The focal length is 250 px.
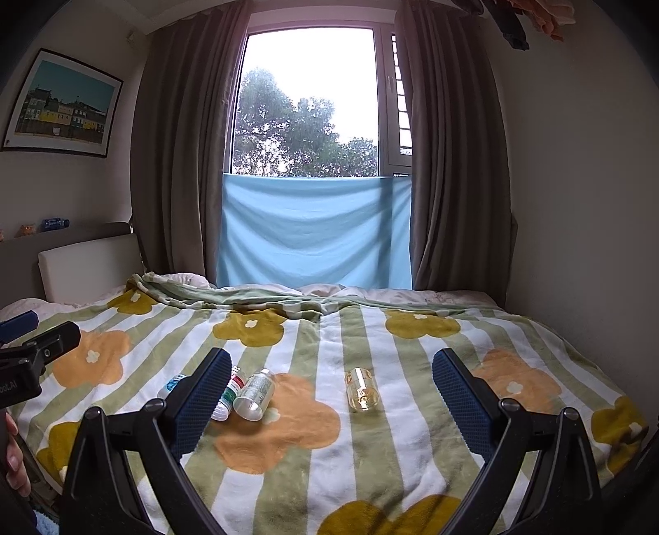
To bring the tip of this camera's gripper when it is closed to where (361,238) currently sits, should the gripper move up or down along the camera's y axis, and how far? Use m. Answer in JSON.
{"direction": "up", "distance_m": 0.262}

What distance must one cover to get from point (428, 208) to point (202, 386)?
1238mm

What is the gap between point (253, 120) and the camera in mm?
1203

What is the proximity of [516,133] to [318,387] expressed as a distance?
1.428 m

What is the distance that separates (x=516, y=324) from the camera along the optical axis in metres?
0.636

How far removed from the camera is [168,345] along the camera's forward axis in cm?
62.3

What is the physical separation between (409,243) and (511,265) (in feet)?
1.926

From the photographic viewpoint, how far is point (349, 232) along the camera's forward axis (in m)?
1.325

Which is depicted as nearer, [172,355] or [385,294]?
[172,355]

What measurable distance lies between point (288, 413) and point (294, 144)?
4.287ft

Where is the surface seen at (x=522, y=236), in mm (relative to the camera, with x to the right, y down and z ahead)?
(958, -222, 976)

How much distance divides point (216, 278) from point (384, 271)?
0.950m

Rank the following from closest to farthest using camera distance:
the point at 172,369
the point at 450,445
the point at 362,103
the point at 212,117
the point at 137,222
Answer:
the point at 450,445
the point at 172,369
the point at 212,117
the point at 137,222
the point at 362,103

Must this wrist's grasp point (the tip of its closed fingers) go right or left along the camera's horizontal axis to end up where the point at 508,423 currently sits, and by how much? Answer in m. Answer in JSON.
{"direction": "right", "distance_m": 0.057}

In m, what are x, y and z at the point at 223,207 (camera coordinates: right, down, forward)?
(-0.588, -0.407, 1.273)

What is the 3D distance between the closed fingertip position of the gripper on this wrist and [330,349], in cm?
57.1

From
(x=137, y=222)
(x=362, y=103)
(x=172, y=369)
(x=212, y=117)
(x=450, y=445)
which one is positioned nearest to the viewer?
(x=450, y=445)

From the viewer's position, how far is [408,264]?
133.6cm

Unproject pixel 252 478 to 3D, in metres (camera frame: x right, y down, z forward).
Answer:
(-0.120, 0.306, 0.290)

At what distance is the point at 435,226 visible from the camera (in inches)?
43.83

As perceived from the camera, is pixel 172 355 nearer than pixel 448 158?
Yes

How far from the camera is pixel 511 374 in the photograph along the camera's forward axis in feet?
1.588

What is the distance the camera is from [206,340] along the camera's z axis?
2.257 ft

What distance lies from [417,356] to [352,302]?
1.154ft

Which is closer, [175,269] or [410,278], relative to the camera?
[175,269]

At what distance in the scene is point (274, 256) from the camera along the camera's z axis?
4.416 feet

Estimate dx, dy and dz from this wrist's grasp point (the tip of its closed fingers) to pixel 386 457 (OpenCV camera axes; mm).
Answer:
(92, 250, 203)
